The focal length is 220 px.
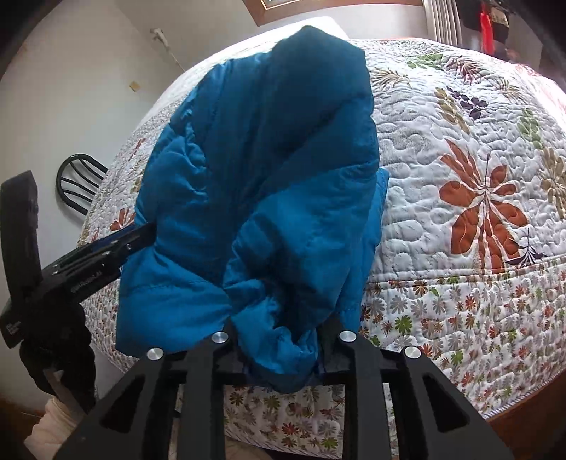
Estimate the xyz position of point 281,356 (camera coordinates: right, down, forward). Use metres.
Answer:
(-0.001, 0.042, 0.071)

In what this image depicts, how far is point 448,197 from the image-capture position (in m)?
0.154

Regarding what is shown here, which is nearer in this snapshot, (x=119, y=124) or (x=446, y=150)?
(x=446, y=150)

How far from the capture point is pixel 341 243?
0.270 feet

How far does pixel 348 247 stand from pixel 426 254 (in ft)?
0.359

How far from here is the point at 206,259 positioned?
0.133 m

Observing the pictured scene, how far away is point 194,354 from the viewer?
0.065m

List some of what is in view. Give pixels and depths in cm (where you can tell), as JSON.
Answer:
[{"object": "black chair", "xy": [80, 184]}, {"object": "jacket", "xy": [262, 170]}, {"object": "quilt", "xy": [459, 149], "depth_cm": 17.7}]

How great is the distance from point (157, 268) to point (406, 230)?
195mm

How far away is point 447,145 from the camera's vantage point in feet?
0.570

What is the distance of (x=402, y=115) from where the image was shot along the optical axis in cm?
19.9

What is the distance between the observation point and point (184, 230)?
13.5 centimetres

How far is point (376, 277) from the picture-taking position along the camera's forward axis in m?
0.155

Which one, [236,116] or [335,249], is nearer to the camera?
[335,249]

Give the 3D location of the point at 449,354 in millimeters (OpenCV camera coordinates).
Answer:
(126, 86, 112)

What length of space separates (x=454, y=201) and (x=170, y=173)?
0.792 ft

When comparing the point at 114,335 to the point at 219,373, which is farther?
the point at 114,335

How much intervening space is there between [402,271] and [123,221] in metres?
0.476
